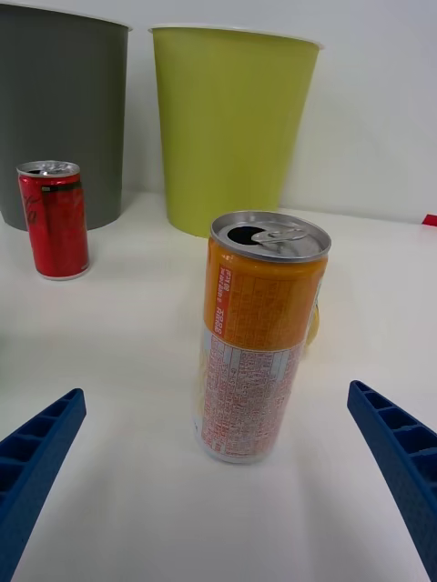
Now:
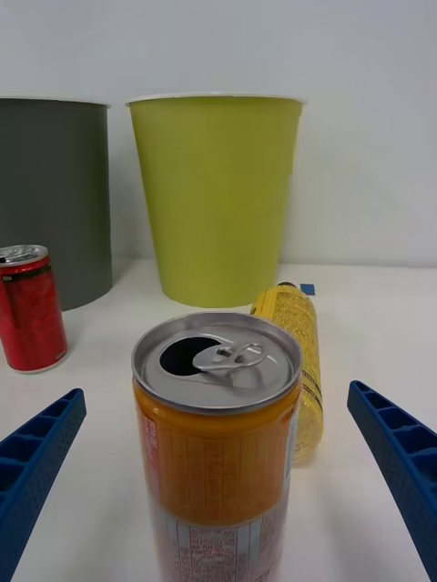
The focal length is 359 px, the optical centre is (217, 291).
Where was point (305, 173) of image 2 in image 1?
[310, 119]
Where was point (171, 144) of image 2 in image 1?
[194, 75]
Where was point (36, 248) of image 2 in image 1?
[69, 165]
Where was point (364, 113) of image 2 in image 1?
[373, 63]
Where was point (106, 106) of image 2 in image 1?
[128, 29]
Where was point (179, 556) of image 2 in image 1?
[228, 376]
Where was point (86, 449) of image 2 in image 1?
[119, 339]
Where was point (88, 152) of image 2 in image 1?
[110, 75]
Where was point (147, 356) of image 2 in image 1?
[219, 231]
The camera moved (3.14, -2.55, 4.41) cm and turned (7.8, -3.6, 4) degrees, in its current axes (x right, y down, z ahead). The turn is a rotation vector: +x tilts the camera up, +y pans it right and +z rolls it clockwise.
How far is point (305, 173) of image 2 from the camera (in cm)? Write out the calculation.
In image 1: (310, 119)
Lens distortion: small
Corrected for the turn = (310, 119) rotated by (-7.8, 3.6, -4) degrees = (318, 167)
Shift in x = 318 - 305 = 13 px
Pixels from centre = 318 - 217 = 101 px
Depth = (focal length × move right - pixels from centre × move ahead) / shift = (359 × 3.14 - 101 × 4.41) / 13 = (1127.26 - 445.41) / 13 = 681.85 / 13 = 52.5 cm
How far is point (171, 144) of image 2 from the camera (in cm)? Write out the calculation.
In image 1: (194, 75)
Lens distortion: small
Corrected for the turn = (194, 75) rotated by (-7.8, 3.6, -4) degrees = (205, 139)
Shift in x = 205 - 171 = 34 px
Pixels from centre = 205 - 217 = -12 px
Depth = (focal length × move right - pixels from centre × move ahead) / shift = (359 × 3.14 - (-12) × 4.41) / 34 = (1127.26 - (-52.92)) / 34 = 1180.18 / 34 = 34.7 cm
